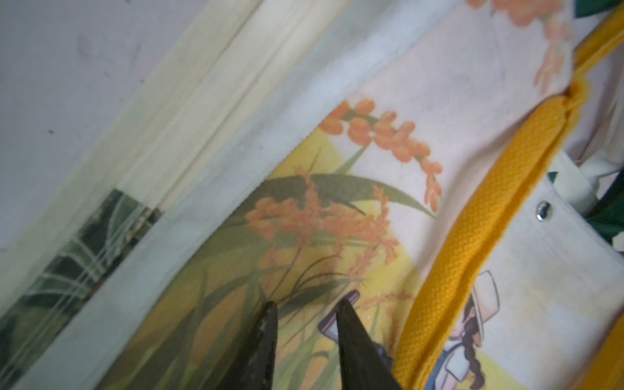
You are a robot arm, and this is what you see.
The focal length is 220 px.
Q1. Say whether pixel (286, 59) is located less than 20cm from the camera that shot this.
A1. yes

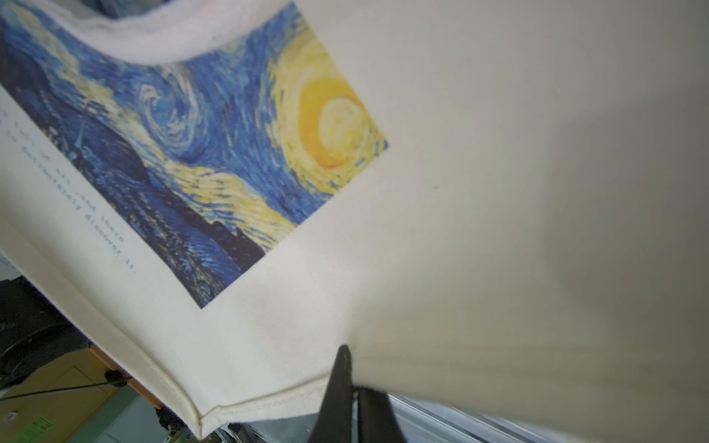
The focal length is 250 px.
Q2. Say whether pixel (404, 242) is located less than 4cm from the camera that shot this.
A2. no

